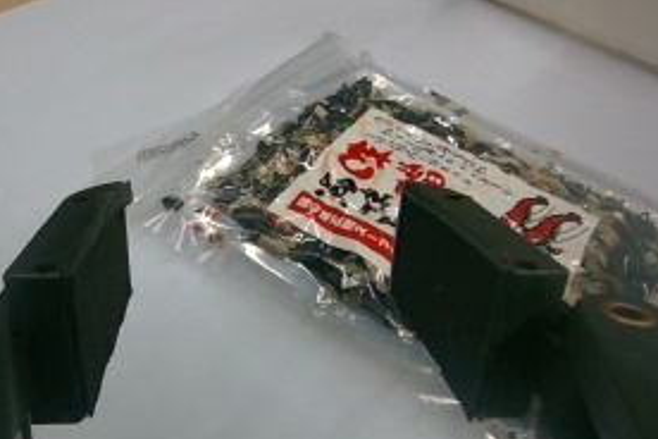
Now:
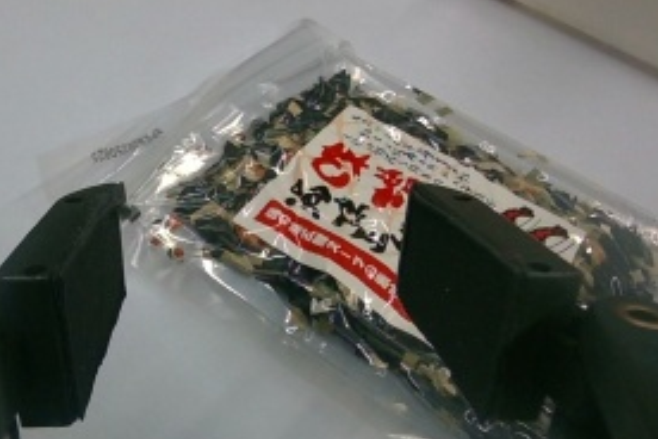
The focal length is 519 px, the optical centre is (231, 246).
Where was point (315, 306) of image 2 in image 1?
[346, 281]
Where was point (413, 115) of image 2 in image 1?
[431, 116]
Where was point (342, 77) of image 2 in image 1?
[363, 83]
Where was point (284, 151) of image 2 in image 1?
[312, 148]
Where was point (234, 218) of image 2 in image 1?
[269, 207]
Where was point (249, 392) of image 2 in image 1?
[286, 360]
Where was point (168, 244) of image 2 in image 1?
[208, 230]
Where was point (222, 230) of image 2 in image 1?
[258, 217]
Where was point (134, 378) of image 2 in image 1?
[182, 347]
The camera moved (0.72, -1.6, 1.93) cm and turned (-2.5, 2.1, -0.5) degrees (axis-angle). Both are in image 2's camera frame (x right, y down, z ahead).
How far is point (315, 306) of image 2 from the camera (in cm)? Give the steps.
Same point in image 1: (346, 281)
Lens distortion: small
Without the rotation = (346, 281) rotated by (2.5, -2.1, 0.5) degrees = (326, 259)
Parallax in y = 259 - 306 = -47 px
Pixels from centre = 259 - 246 = 13 px
Depth = (focal length * move down - pixels from centre * move ahead) / parallax = (519 * (-1.6) - 13 * 1.93) / (-47) = (-830.4 - 25.09) / (-47) = -855.49 / (-47) = 18.2 cm
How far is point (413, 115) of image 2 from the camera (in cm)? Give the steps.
Same point in image 1: (431, 116)
Lens distortion: small
Without the rotation = (431, 116) rotated by (2.5, -2.1, 0.5) degrees = (413, 95)
Parallax in y = 95 - 115 = -20 px
Pixels from centre = 95 - 246 = -151 px
Depth = (focal length * move down - pixels from centre * move ahead) / parallax = (519 * (-1.6) - (-151) * 1.93) / (-20) = (-830.4 - (-291.43)) / (-20) = -538.97 / (-20) = 26.9 cm
